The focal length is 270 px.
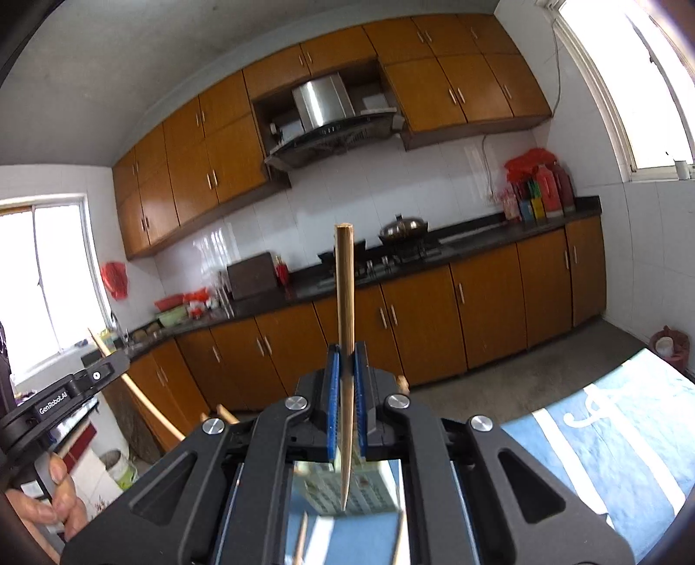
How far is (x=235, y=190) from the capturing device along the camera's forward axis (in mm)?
1610

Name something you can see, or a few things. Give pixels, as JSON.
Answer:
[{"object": "blue striped tablecloth", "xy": [608, 443]}]

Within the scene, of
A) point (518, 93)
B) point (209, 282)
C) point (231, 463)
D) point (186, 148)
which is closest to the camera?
point (231, 463)

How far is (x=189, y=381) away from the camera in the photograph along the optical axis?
1.707 meters

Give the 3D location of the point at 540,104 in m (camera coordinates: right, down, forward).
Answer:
(1.357, -1.248, 1.199)

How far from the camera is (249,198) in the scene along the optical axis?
1800 mm

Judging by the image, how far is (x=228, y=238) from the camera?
2098 millimetres

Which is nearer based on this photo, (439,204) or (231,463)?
(231,463)

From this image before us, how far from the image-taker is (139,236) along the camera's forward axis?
5.911 feet

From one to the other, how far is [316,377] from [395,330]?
140.6 cm

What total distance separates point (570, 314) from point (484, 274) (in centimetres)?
74.2

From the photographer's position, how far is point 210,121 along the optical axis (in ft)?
4.980

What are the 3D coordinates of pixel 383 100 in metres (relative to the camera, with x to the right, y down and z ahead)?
(0.278, -1.393, 1.700)

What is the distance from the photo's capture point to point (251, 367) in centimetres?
163.5

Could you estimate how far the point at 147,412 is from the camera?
3.979ft

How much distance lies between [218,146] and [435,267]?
5.361 feet

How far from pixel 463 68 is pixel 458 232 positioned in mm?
1216

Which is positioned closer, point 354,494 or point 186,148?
point 354,494
